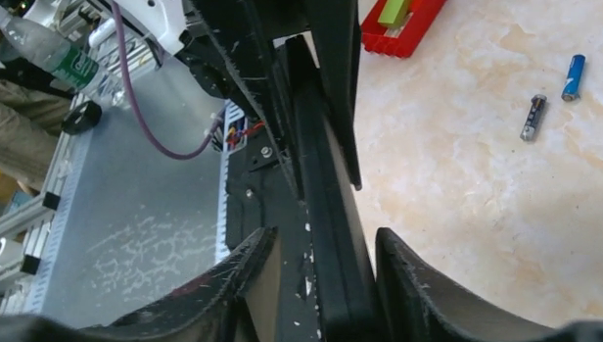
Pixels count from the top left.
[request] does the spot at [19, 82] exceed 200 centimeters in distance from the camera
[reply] no
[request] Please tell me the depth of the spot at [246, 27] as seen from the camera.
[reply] 14.1 centimeters
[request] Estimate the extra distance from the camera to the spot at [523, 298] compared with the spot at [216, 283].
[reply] 19.8 centimeters
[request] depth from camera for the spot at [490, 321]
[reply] 6.8 centimeters
